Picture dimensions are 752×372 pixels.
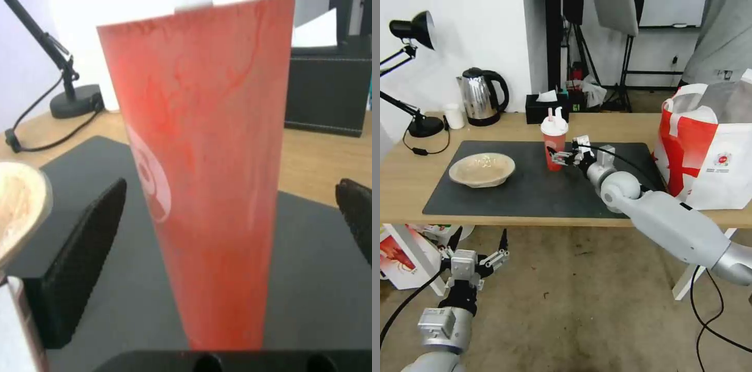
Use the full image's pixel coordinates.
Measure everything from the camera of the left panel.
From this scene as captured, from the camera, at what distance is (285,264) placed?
22.5 centimetres

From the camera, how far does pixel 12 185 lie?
0.289 metres

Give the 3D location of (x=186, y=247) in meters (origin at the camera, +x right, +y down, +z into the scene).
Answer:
(0.000, 0.021, 0.112)

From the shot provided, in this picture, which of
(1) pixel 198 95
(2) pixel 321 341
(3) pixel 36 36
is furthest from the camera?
(3) pixel 36 36

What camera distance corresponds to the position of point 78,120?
0.624 meters

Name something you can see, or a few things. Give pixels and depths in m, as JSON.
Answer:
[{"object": "cup wall", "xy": [209, 170], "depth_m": 0.091}]

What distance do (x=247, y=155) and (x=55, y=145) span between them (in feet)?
1.706

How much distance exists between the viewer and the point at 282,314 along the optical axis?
192 mm

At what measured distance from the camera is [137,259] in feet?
0.860

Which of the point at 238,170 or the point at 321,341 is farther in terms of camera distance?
the point at 321,341

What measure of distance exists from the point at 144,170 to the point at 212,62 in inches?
1.83

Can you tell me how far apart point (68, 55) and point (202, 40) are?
0.706 m

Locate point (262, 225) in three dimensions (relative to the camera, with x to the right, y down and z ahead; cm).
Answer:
(3.5, 1.4, 11.2)

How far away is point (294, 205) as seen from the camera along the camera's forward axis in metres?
0.279

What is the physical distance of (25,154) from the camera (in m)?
0.513

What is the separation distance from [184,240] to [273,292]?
0.433 ft

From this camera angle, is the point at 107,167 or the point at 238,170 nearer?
the point at 238,170

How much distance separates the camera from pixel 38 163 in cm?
47.7
